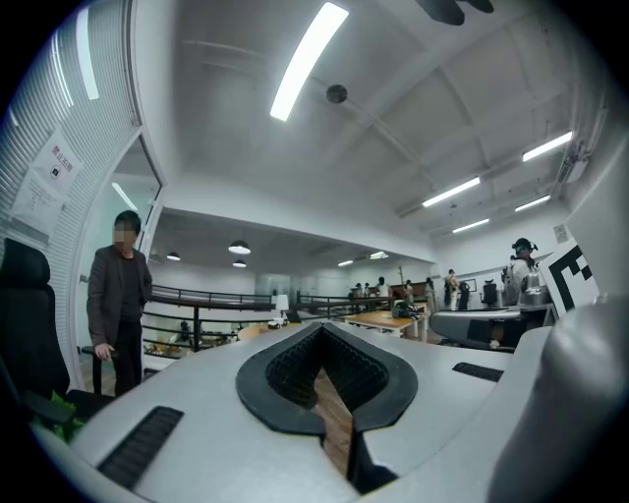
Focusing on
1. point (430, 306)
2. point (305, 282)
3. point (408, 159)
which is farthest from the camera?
point (305, 282)

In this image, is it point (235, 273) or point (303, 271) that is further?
point (303, 271)

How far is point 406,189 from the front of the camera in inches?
132.08

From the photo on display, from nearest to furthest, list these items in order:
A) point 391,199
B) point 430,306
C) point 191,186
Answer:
point 191,186, point 391,199, point 430,306

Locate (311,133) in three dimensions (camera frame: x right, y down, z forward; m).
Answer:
(-0.131, -2.073, 2.213)

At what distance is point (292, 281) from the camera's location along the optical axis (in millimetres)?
7432

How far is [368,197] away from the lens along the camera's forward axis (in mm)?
3626

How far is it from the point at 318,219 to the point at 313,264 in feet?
18.363

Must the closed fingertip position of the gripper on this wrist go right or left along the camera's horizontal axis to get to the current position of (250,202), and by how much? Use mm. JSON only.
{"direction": "left", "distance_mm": 1035}

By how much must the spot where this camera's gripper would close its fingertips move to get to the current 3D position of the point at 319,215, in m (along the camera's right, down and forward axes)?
(0.018, -0.699, 2.560)

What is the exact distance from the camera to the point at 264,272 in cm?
690.0

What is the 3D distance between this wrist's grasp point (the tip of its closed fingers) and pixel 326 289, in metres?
8.047

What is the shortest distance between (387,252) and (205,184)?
13.097 ft

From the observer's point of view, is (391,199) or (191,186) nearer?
(191,186)

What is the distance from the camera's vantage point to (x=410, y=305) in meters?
1.923

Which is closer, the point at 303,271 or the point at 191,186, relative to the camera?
the point at 191,186

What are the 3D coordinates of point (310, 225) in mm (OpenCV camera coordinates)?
(-142, -433, 2490)

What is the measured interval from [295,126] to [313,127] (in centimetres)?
30.0

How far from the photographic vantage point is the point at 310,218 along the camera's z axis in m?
2.539

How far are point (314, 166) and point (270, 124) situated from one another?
125.4cm

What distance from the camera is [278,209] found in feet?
7.474

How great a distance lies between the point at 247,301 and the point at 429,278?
7884 mm

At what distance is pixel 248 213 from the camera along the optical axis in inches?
78.89

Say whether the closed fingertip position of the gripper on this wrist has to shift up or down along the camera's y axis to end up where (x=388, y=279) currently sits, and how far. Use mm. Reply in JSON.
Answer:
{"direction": "down", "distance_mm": 1308}

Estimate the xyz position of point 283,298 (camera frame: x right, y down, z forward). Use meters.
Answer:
(-0.413, 0.559, 1.692)

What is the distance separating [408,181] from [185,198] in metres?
4.370

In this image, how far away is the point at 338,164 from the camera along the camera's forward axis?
114.67 inches
